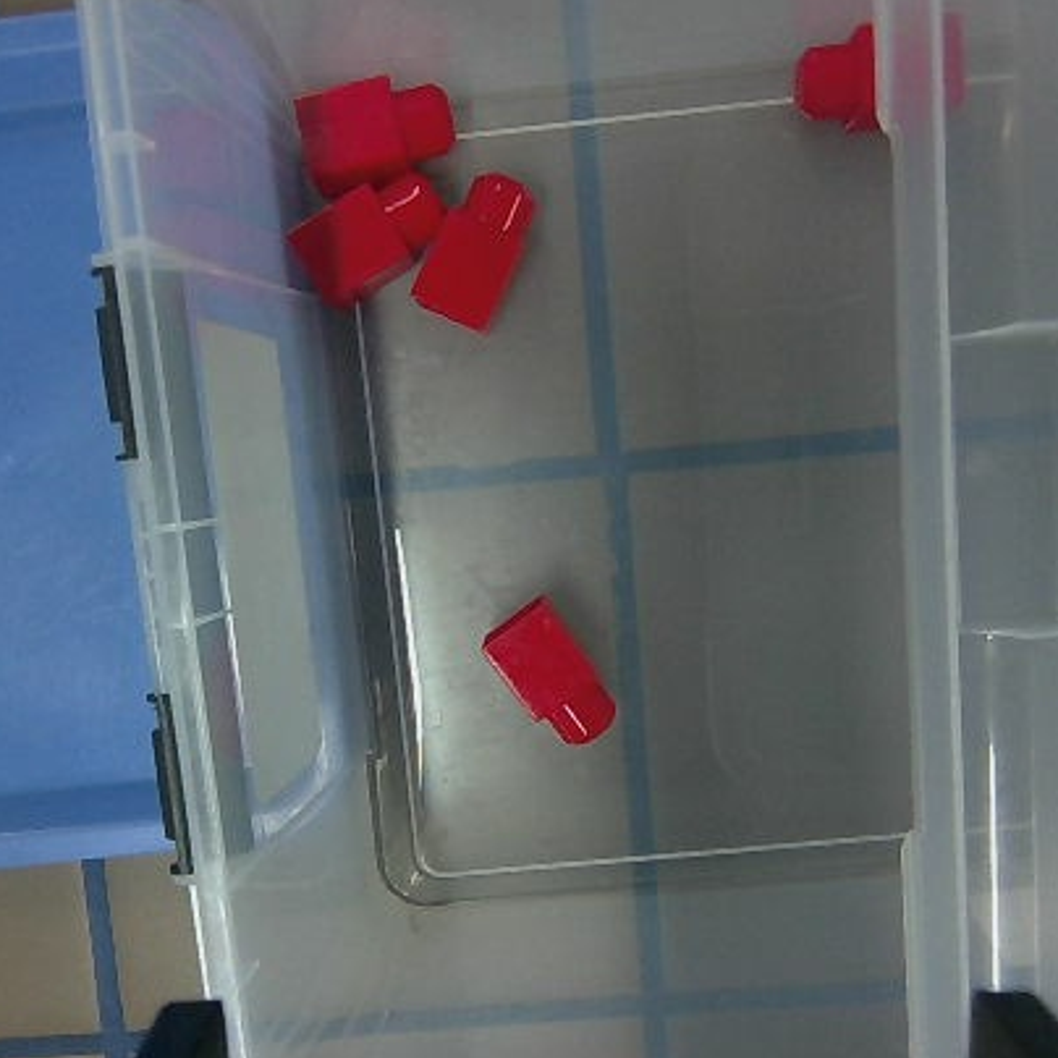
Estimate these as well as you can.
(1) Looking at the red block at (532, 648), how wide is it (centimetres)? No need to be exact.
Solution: 3
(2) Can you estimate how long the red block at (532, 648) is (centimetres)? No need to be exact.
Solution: 6
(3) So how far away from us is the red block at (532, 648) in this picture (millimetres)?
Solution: 477
